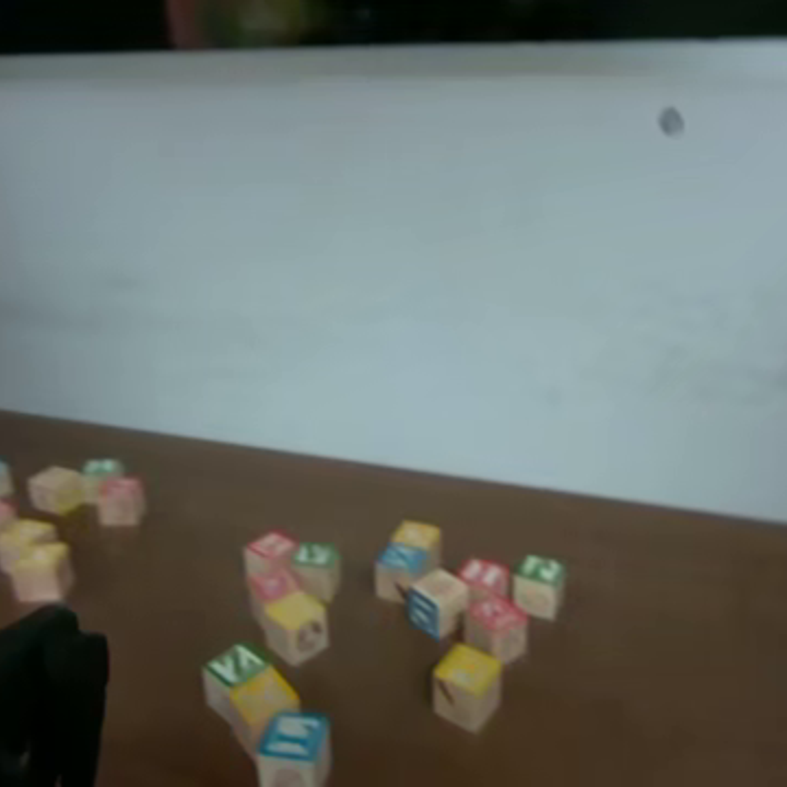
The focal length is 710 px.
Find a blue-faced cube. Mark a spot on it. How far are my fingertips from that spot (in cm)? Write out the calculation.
Where the fingertips would meet: pixel (432, 652), depth: about 9.5 cm
Blue-faced cube: pixel (291, 755), depth: about 36.3 cm
Forward = object depth - fingertip depth = 36.3 - 9.5 = 26.8 cm
Right of the fingertips: about -7.3 cm
Down from the fingertips: about 15.2 cm
Distance = sqrt(forward^2 + right^2 + down^2) = sqrt(26.8^2 + (-7.3)^2 + 15.2^2) = 31.7 cm
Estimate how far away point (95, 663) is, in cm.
9.2
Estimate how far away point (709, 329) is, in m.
0.594
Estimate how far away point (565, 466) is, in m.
0.677
